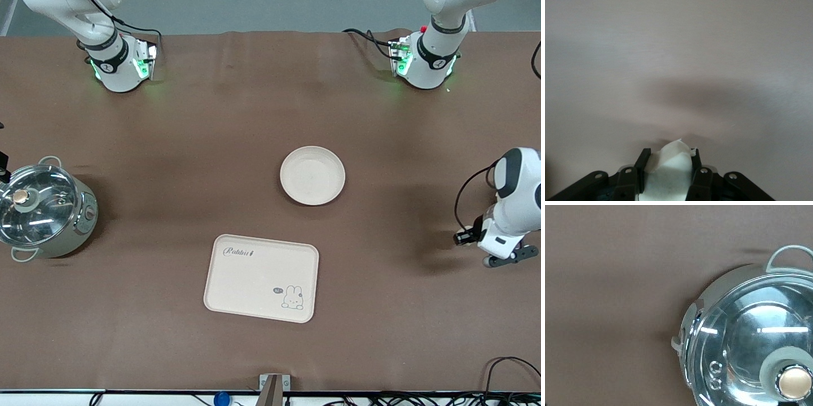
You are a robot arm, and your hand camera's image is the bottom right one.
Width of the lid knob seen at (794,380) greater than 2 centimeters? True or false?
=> True.
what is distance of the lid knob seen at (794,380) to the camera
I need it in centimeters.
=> 43.4 centimeters.
